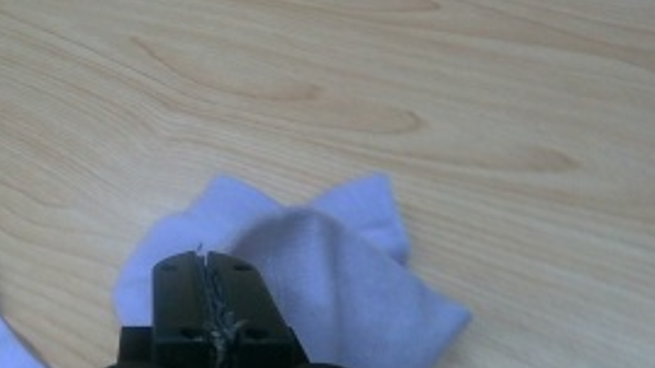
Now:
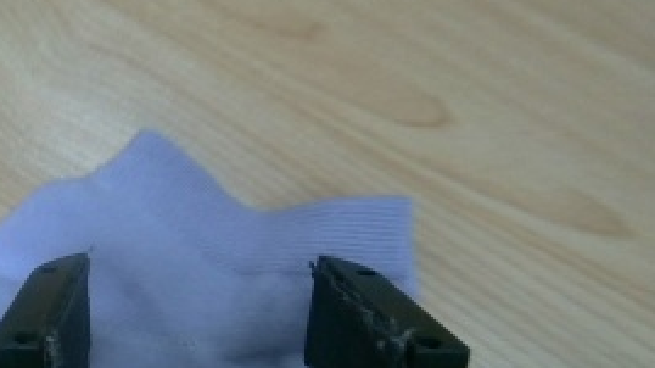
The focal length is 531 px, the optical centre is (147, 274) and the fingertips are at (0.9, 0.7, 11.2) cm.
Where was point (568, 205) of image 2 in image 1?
[524, 157]
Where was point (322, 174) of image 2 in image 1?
[337, 178]
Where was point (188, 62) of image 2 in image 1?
[234, 132]
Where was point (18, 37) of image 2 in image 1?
[123, 145]
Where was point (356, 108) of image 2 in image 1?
[353, 132]
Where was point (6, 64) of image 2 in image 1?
[119, 162]
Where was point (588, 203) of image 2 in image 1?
[539, 152]
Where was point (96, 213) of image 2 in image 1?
[193, 228]
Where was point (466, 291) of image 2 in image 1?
[456, 229]
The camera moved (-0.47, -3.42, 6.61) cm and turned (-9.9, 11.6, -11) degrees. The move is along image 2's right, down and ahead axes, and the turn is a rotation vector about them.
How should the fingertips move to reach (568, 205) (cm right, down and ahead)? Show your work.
Match in image 1: (524, 157)
Lens distortion: small
With the camera's turn undone = (524, 157) rotated by (9.9, -11.6, 11) degrees = (414, 137)
Shift in x = 414 - 568 = -154 px
Pixels from centre = 414 - 147 = 267 px
Depth = (focal length * move right - pixels from centre * move ahead) / shift = (531 * (-0.47) - 267 * 6.61) / (-154) = (-249.57 - 1764.87) / (-154) = -2014.44 / (-154) = 13.1 cm
Right of the camera = (x - centre x) * depth / focal length = (568 - 147) * 13.1 / 531 = 10.4 cm
Down from the camera = (y - centre y) * depth / focal length = (205 - 274) * 13.1 / 531 = -1.7 cm
From the fingertips = (right, down, depth) - fingertips = (10.4, -1.7, 13.1) - (0.9, 0.7, 11.2) = (9.5, -2.4, 1.9) cm
Would closing now pinch that exact spot? no
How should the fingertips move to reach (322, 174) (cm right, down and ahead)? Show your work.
Match in image 1: (337, 178)
Lens distortion: small
With the camera's turn undone = (337, 178) rotated by (9.9, -11.6, 11) degrees = (251, 116)
Shift in x = 251 - 322 = -71 px
Pixels from centre = 251 - 147 = 104 px
Depth = (focal length * move right - pixels from centre * move ahead) / shift = (531 * (-0.47) - 104 * 6.61) / (-71) = (-249.57 - 687.44) / (-71) = -937.01 / (-71) = 13.2 cm
Right of the camera = (x - centre x) * depth / focal length = (322 - 147) * 13.2 / 531 = 4.4 cm
Down from the camera = (y - centre y) * depth / focal length = (174 - 274) * 13.2 / 531 = -2.5 cm
From the fingertips = (right, down, depth) - fingertips = (4.4, -2.5, 13.2) - (0.9, 0.7, 11.2) = (3.5, -3.2, 2.0) cm
Would closing now pinch that exact spot? no
